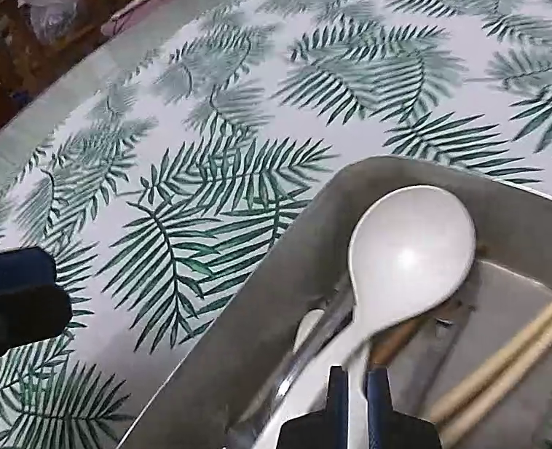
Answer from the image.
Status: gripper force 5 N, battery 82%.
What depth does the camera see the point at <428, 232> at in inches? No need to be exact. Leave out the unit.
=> 7
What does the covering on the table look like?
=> It is a pale cloth printed with green palm-like leaves.
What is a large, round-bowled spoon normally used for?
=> Scooping or serving food.
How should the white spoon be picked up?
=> Grip it gently by the handle.
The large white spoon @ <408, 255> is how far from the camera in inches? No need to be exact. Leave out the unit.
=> 7
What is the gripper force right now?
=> The gripper force is 5 N.
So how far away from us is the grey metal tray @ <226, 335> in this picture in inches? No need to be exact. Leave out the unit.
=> 7
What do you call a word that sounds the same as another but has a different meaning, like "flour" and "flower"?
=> It is called a homophone.
